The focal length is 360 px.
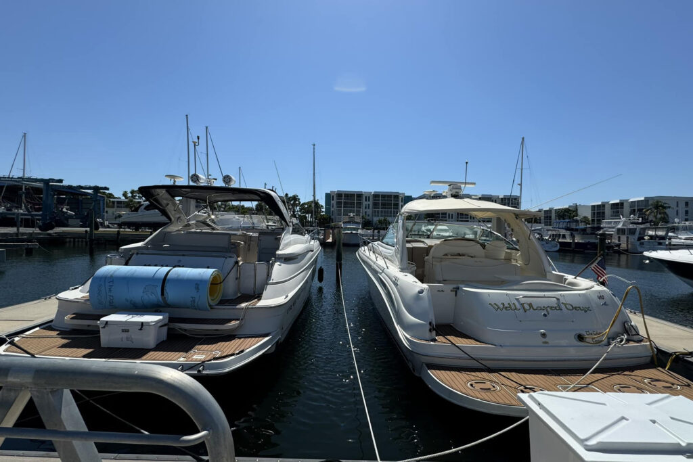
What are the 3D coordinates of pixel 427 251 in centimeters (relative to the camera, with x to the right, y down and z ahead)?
(194, 49, 859)

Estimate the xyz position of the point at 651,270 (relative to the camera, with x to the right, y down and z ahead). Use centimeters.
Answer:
(2414, 311, 2831)

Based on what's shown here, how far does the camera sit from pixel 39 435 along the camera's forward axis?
1.41 metres

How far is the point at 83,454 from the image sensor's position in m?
1.63

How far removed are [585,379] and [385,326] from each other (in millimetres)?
4484

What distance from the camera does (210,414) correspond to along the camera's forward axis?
58.7 inches

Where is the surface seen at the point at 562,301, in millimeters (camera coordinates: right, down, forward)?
(3059, 996, 5059)

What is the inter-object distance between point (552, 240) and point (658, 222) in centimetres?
3037

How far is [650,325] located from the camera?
27.0 feet

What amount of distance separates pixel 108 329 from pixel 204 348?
1238 millimetres

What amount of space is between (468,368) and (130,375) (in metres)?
4.25

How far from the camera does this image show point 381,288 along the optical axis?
7.80 metres

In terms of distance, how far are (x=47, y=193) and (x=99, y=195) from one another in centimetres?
1871

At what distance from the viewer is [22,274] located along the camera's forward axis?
19.6 metres

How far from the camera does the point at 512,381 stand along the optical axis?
4.32 m

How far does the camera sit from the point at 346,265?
23.9 metres

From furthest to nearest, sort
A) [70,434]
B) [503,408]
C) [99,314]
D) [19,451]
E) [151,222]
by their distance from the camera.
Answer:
1. [151,222]
2. [99,314]
3. [503,408]
4. [19,451]
5. [70,434]

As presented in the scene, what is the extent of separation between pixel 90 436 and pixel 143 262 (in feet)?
18.1

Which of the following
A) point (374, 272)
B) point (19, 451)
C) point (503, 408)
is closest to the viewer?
point (19, 451)

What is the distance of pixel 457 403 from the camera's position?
13.1ft

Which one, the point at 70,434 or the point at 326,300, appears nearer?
the point at 70,434

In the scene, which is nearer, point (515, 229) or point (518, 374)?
point (518, 374)

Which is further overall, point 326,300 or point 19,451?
point 326,300
